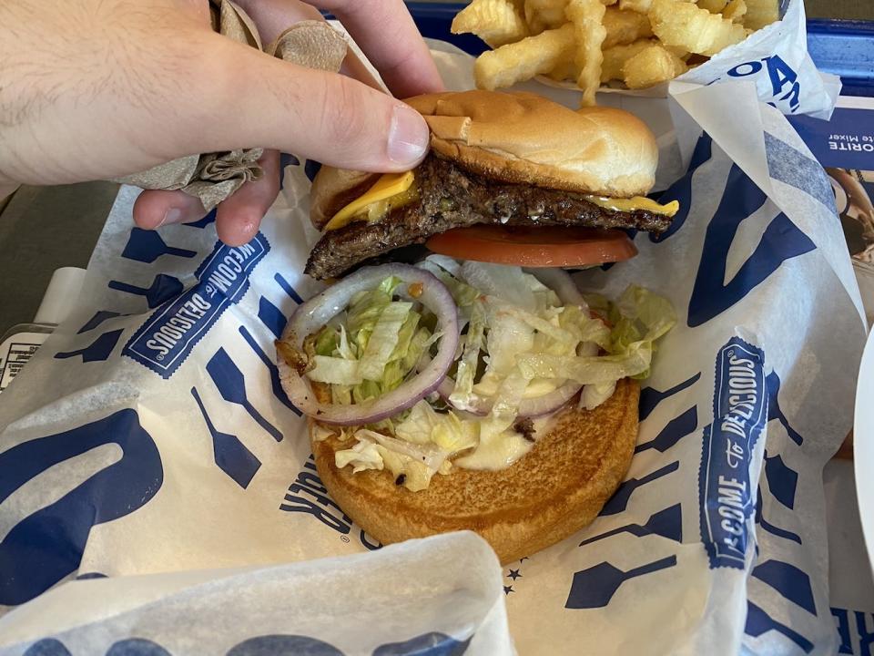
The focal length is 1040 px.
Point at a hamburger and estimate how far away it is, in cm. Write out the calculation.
Position in the image: (481, 324)
Edges: (422, 536), (539, 98)
Apparent span = sqrt((539 - 422)^2 + (536 - 98)^2) = 453 px
True span ≈ 14.8 cm
Distance = focal length * true span / apparent span = 1040 * 14.8 / 453 = 34.0 cm
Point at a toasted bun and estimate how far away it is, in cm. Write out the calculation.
Position in the image: (521, 146)
Edges: (316, 176), (655, 140)
Apparent span = sqrt((655 - 316)^2 + (176 - 140)^2) = 341 px
True span ≈ 10.3 cm
Distance = focal length * true span / apparent span = 1040 * 10.3 / 341 = 31.4 cm
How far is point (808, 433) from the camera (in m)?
0.334
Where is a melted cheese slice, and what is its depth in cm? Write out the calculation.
Position in the image: (407, 179)
Edges: (344, 207), (677, 204)
Apparent span = sqrt((677 - 344)^2 + (207 - 204)^2) = 333 px
True span ≈ 10.3 cm
Distance = focal length * true span / apparent span = 1040 * 10.3 / 333 = 32.2 cm
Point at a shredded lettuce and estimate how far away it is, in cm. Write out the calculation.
Position in the image: (484, 363)
Edges: (334, 398), (675, 316)
Apparent span = sqrt((675 - 334)^2 + (398 - 316)^2) = 351 px
True span ≈ 11.9 cm
Distance = focal length * true span / apparent span = 1040 * 11.9 / 351 = 35.3 cm
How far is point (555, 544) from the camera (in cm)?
33.6
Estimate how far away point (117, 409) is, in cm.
32.2
